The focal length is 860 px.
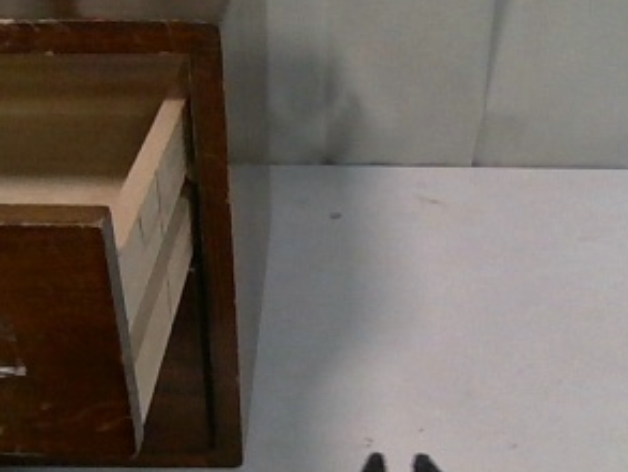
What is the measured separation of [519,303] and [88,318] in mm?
356

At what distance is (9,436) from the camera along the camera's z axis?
0.237 meters

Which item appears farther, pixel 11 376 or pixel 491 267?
pixel 491 267

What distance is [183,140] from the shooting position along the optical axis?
1.034ft

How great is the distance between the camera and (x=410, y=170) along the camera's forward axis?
2.236ft

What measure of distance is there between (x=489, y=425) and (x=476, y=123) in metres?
0.294

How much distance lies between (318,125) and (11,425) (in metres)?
0.457

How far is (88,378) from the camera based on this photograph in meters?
0.225

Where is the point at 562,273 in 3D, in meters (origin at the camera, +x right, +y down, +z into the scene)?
(0.160, 0.025, 0.550)

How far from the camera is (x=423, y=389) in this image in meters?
0.450

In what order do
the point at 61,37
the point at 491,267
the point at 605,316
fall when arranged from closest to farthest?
the point at 61,37, the point at 605,316, the point at 491,267

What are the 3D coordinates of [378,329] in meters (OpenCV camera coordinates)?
(0.037, 0.055, 0.498)

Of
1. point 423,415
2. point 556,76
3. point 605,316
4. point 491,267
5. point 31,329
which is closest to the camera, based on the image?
point 31,329

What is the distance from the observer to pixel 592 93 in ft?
2.097

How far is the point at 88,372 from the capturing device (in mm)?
224

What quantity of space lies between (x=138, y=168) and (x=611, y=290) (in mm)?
363

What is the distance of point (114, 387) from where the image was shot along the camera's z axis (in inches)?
8.95

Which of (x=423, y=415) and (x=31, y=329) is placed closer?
(x=31, y=329)

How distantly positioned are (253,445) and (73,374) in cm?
19.8

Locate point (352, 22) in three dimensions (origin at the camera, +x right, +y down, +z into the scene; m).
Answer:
(0.027, -0.150, 0.613)

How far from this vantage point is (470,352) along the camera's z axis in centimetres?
47.7

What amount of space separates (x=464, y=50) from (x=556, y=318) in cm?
21.6

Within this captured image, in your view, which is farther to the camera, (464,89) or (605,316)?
(464,89)
